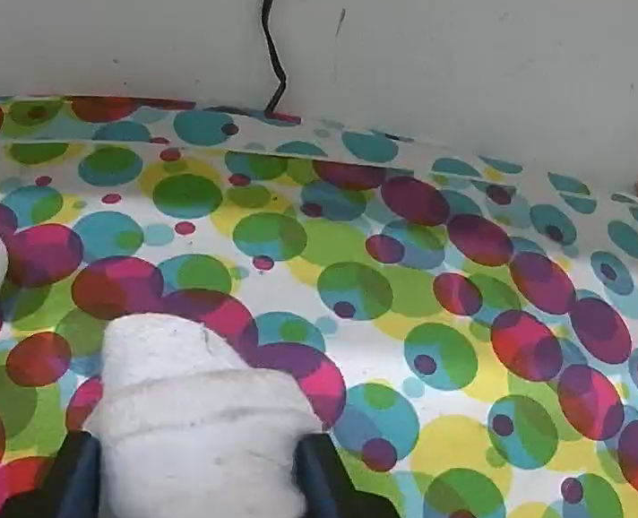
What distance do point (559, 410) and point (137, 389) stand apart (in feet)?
0.42

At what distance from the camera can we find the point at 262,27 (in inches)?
8.36

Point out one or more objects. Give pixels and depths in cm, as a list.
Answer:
- dotted bedspread [521,399]: 15.9 cm
- white rolled sock [202,470]: 9.3 cm

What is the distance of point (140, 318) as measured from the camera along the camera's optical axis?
0.12 meters

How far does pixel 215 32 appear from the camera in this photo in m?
0.21

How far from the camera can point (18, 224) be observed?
167 millimetres

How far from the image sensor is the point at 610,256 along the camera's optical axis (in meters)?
0.22

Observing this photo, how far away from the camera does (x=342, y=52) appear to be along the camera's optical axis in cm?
22.2

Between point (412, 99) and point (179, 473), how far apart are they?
0.20 m

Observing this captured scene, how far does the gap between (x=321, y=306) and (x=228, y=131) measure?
0.310 ft

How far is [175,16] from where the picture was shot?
0.21 metres

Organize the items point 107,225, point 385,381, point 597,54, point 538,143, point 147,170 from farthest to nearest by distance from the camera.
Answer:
point 538,143 > point 597,54 > point 147,170 > point 107,225 > point 385,381

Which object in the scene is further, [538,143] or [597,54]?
[538,143]

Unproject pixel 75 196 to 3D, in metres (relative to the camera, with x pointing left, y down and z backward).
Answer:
(0.085, -0.023, -0.181)

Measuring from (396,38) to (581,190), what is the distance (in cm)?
11.8

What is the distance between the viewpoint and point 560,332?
182mm

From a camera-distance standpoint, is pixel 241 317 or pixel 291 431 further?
pixel 241 317

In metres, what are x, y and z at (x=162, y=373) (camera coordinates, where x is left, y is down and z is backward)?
(0.031, 0.023, -0.106)
